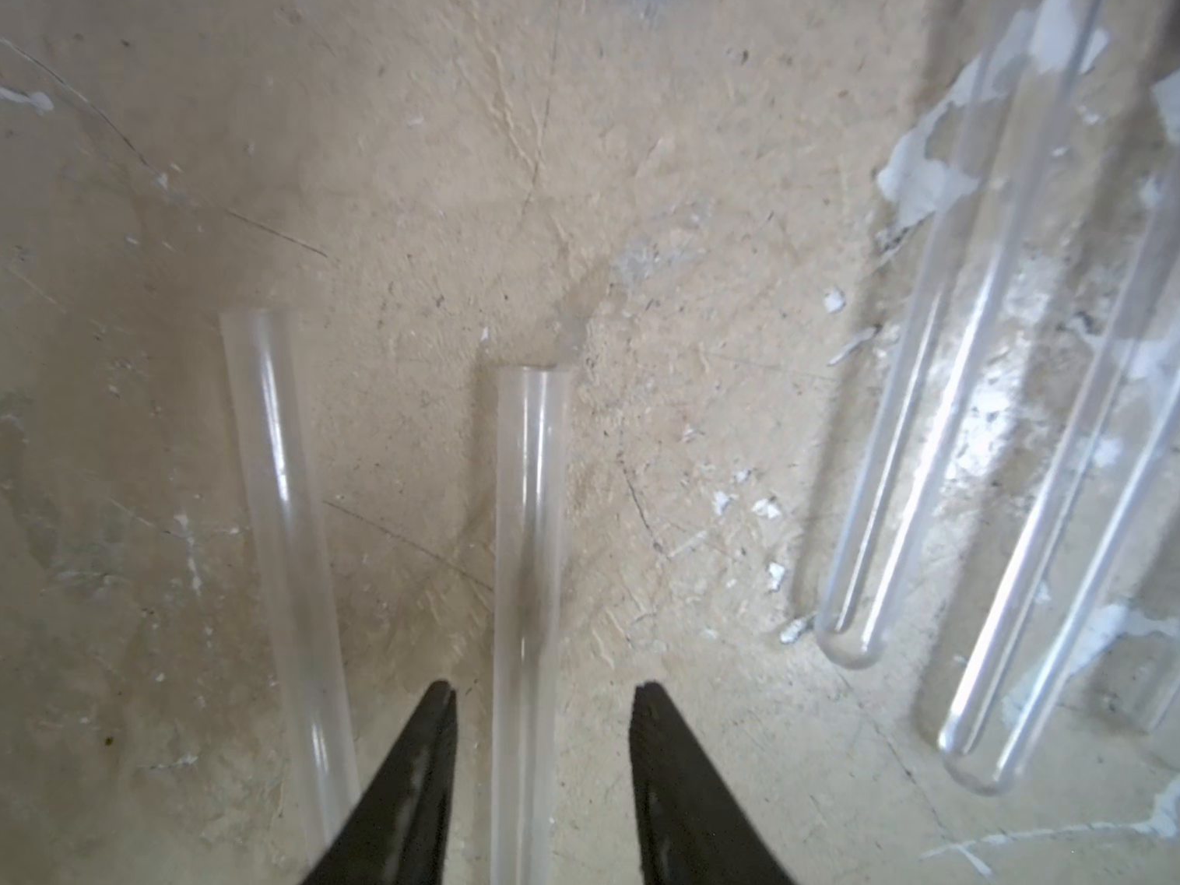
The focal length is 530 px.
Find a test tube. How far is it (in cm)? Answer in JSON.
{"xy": [534, 391], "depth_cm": 11.9}
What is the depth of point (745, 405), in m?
0.114
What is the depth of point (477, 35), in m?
0.110
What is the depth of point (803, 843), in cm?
12.7
